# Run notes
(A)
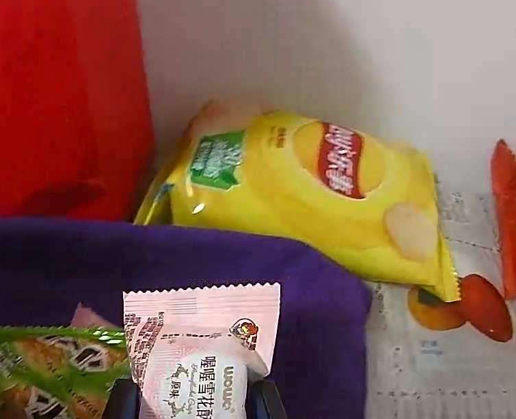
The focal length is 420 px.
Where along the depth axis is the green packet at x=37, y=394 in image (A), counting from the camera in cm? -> 11.7 centimetres.
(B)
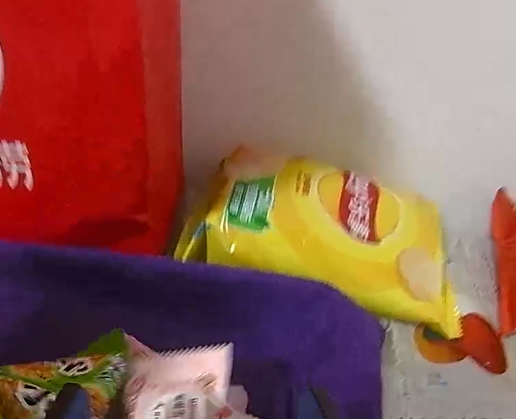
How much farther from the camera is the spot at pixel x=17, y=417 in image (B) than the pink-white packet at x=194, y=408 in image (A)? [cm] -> 2.3 centimetres.
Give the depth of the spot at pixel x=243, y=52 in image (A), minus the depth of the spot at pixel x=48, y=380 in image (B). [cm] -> 13.7 centimetres.
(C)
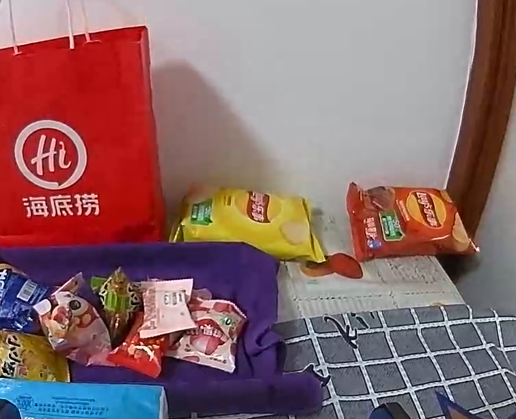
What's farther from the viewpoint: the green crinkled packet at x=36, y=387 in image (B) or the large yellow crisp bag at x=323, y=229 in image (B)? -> The large yellow crisp bag.
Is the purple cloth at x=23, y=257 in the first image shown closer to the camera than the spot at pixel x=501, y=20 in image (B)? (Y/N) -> Y.
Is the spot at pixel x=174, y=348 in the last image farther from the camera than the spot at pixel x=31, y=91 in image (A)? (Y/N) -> Y.
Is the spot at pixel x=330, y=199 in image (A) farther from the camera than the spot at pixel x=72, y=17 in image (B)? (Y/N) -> Y.
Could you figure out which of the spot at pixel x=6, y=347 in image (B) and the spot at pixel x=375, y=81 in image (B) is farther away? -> The spot at pixel x=375, y=81 in image (B).
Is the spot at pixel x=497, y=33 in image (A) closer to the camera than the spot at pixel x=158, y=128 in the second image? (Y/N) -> N.
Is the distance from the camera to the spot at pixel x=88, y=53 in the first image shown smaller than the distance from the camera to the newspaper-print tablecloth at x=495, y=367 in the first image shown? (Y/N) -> Y.
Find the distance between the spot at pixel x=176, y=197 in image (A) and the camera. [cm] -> 22.3 centimetres.
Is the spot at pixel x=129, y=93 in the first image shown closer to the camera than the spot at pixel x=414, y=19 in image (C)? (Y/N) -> Y.
